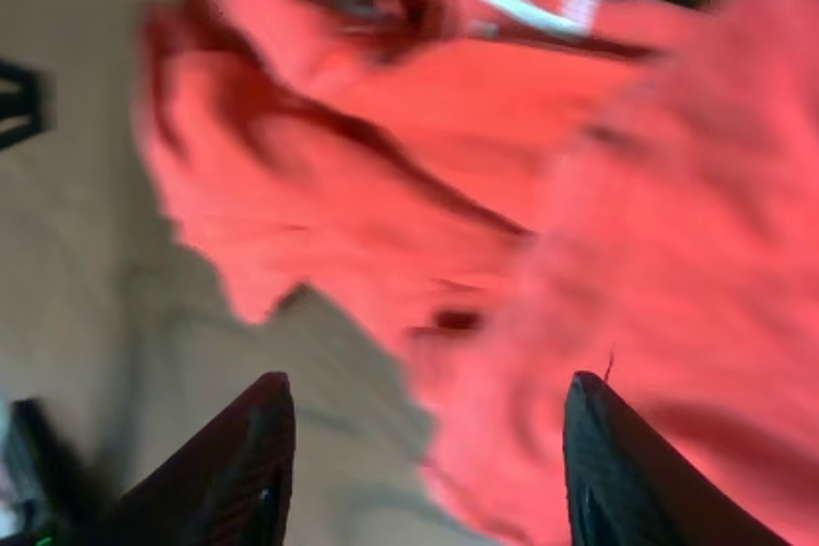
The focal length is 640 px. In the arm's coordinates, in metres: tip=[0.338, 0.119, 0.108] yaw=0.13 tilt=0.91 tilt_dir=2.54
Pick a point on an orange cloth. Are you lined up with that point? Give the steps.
Orange cloth: at (788, 247)
Spot straight below the gripper: (702, 356)
Error right in the picture ~ 0.022 m
Error up in the picture ~ 0.028 m
Picture right, in the arm's axes = (cos(yaw), sin(yaw)) = (cos(0.13), sin(0.13)) = (0.992, 0.130)
Picture up, in the arm's axes = (-sin(yaw), cos(yaw)) = (-0.130, 0.992)
Move = error right * picture right + error up * picture up = 0.022 * (0.992, 0.130) + 0.028 * (-0.130, 0.992) = (0.018, 0.031) m
New position = tip + move = (0.338, 0.119) + (0.018, 0.031) = (0.356, 0.150) m
Length of the move = sqrt(0.018**2 + 0.031**2) = 0.036 m
Lined up (within 0.02 m)? 0.036 >= 0.02, so no
